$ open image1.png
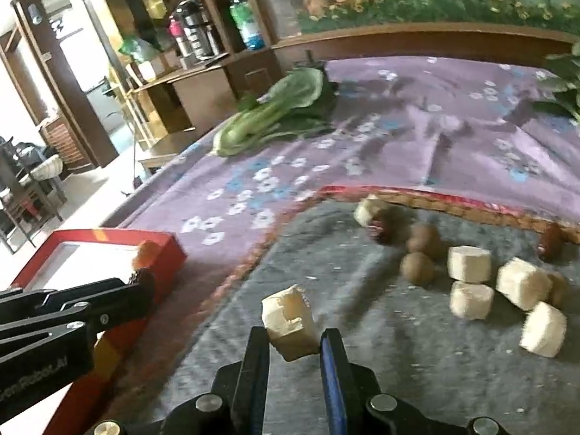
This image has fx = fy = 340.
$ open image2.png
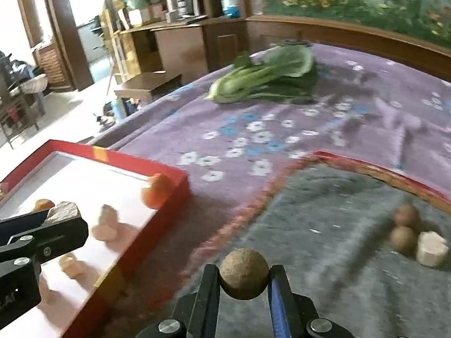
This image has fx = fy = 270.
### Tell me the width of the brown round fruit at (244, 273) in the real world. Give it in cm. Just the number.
2.2

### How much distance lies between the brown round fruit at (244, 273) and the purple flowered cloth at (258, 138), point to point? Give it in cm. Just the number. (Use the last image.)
25.6

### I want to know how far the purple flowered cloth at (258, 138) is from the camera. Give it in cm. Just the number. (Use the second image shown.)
33.9

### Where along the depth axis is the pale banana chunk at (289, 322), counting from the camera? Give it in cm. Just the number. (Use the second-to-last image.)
11.7

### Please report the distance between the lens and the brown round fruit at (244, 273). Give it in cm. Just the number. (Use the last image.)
11.1

